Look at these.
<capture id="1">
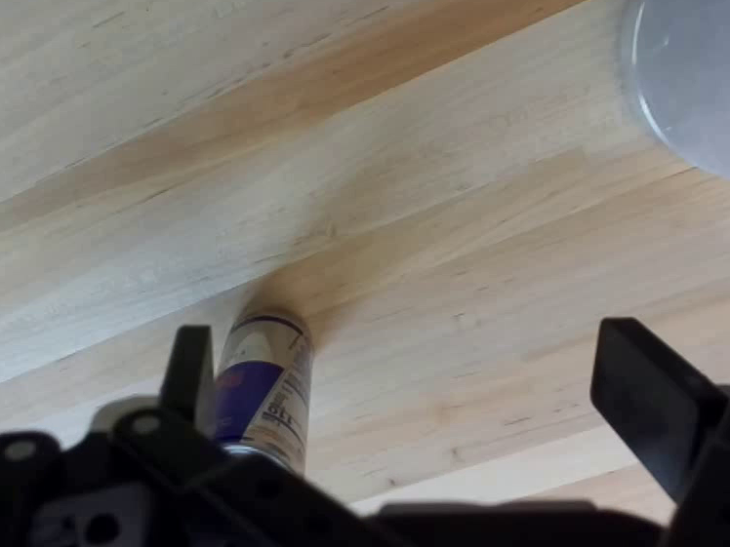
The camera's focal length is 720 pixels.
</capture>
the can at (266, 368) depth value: 34 cm.
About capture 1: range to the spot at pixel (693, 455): 14 cm.
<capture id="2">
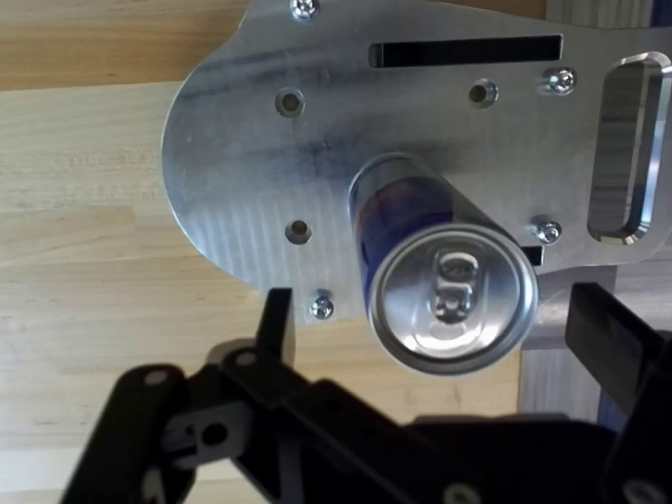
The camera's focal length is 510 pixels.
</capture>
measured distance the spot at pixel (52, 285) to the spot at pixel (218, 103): 15 cm.
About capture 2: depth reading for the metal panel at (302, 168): 28 cm.
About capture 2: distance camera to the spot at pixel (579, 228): 29 cm.
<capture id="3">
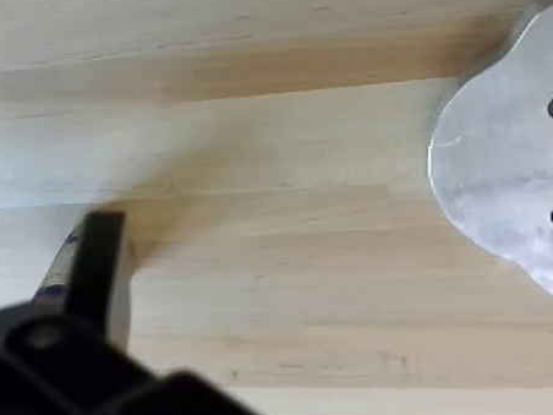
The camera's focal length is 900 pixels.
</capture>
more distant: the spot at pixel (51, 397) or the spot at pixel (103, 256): The spot at pixel (103, 256).
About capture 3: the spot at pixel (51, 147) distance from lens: 55 cm.
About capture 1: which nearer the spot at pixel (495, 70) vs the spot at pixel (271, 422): The spot at pixel (271, 422).
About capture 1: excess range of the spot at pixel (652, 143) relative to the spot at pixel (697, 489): 28 cm.
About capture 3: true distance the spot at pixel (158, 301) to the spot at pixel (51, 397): 51 cm.
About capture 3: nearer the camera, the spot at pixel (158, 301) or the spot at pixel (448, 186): The spot at pixel (448, 186).
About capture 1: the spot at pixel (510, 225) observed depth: 39 cm.
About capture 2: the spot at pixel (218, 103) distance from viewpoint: 26 cm.
